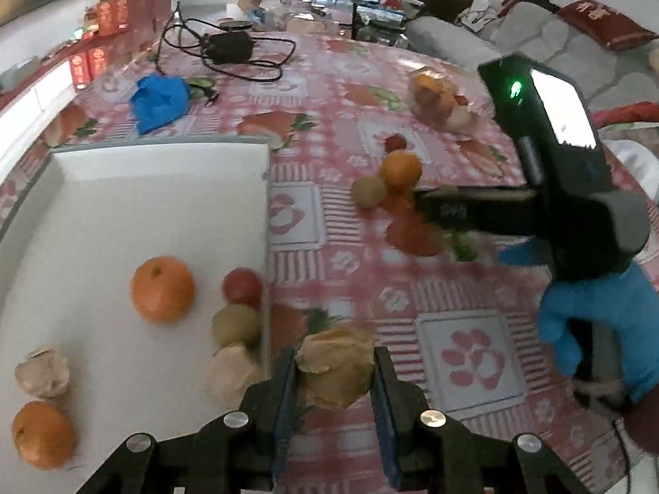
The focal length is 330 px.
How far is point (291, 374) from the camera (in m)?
0.10
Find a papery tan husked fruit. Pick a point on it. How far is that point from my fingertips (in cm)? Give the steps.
Where the fingertips would meet: pixel (331, 360), depth ≈ 13.1 cm
Papery tan husked fruit: pixel (335, 375), depth ≈ 10.3 cm
Ahead = object depth - fingertip depth = 10.3 - 13.1 = -2.8 cm
Right of the fingertips ≈ 0.1 cm
Down from the fingertips ≈ -0.2 cm
Total distance = √(ahead² + right² + down²) = √((-2.8)² + 0.1² + (-0.2)²) = 2.8 cm
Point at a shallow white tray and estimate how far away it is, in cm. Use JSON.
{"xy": [154, 168], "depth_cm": 23.5}
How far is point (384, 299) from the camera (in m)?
0.21
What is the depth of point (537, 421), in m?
0.17
